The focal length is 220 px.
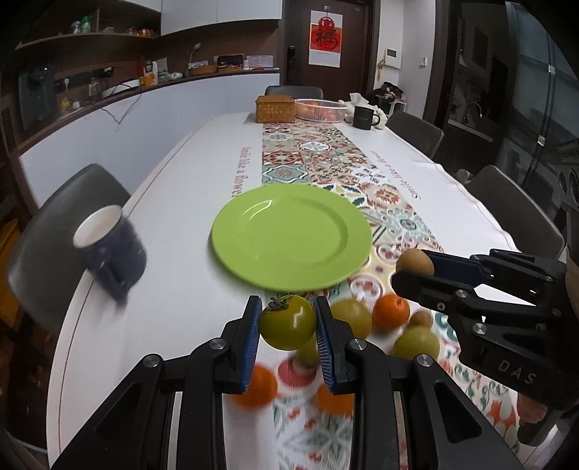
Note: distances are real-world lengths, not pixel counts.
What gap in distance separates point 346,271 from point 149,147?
1.491 m

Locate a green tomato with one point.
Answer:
(287, 327)

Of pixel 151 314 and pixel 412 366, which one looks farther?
pixel 151 314

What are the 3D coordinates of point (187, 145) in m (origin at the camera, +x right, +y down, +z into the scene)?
(-0.337, -0.303, 0.649)

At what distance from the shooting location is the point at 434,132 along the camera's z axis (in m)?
0.682

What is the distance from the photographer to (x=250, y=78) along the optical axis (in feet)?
5.018

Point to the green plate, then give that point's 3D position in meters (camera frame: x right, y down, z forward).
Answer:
[291, 236], at (0.003, 0.002, 0.313)

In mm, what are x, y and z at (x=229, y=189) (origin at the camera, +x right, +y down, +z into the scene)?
(-117, -90, 420)

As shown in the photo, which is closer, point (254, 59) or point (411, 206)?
point (411, 206)

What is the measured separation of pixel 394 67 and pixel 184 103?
2105 mm

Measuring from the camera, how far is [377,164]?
55.6 centimetres

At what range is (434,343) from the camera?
0.157 meters

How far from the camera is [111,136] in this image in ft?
2.561

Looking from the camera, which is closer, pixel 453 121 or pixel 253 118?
pixel 253 118

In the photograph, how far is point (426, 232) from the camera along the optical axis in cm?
34.5

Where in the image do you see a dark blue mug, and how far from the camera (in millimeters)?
(111, 250), 195 millimeters

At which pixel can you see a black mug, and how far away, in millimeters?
(365, 116), 818 millimeters

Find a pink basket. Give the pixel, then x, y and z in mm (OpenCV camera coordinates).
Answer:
[320, 109], at (134, -540, 844)

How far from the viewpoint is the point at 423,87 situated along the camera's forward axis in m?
1.414

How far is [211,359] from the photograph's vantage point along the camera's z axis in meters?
0.070

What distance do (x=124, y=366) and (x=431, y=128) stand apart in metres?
1.089

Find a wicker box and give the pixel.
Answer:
[276, 107]

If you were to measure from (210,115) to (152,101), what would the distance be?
0.638 m
